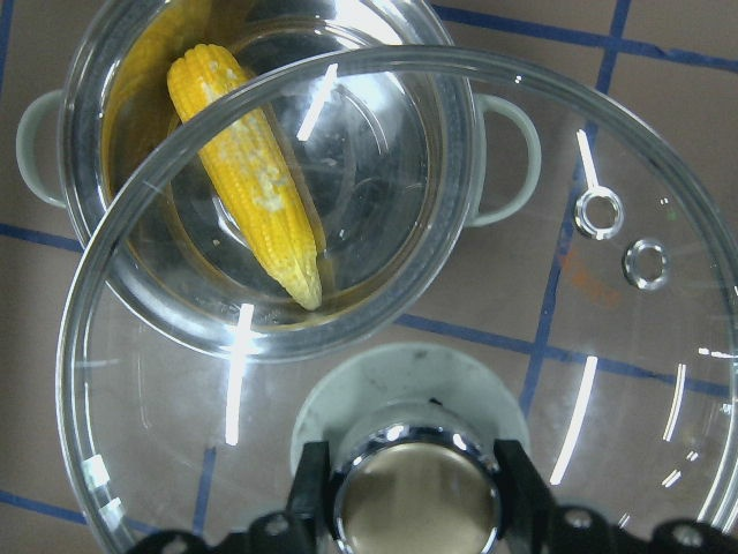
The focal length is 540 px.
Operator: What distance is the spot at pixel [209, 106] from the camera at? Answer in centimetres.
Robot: Approximately 18.2 centimetres.
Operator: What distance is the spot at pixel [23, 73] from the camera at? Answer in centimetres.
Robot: Approximately 44.6 centimetres.
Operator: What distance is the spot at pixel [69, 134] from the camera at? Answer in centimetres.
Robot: Approximately 30.6 centimetres.
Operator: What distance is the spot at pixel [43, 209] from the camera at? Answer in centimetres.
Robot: Approximately 45.3 centimetres.
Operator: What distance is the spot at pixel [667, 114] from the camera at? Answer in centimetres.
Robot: Approximately 40.0 centimetres.
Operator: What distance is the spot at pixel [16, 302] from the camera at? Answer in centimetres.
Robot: Approximately 46.2 centimetres.
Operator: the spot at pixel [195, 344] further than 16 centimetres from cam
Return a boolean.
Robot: True
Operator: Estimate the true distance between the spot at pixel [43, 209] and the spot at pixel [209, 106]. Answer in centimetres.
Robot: Looks like 35.1 centimetres.
